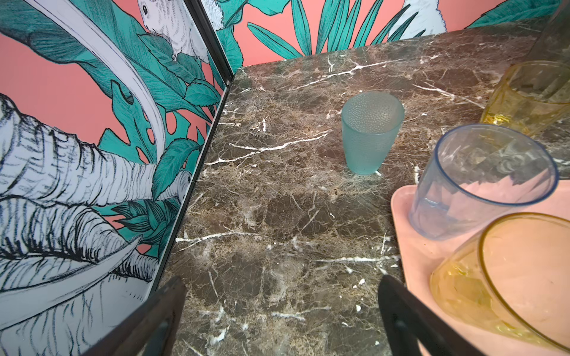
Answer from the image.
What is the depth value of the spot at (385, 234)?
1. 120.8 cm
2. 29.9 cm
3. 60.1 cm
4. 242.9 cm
2
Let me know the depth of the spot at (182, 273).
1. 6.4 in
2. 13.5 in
2
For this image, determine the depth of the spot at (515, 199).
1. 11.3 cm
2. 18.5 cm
2
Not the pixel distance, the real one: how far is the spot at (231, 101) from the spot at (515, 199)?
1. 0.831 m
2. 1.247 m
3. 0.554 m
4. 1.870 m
3
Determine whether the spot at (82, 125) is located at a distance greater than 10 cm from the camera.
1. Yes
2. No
1
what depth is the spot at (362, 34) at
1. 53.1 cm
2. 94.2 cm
1
